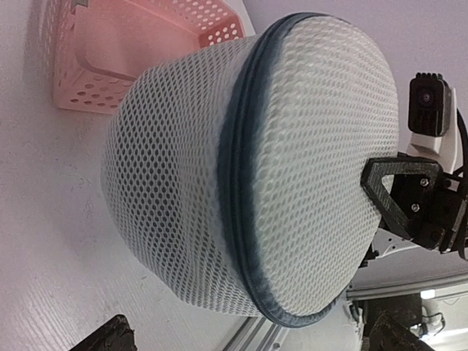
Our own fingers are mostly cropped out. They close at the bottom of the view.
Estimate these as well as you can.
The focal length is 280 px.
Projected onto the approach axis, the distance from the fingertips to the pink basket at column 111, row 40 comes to 27 cm.
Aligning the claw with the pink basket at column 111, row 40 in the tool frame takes 17 cm to the left and 14 cm up.
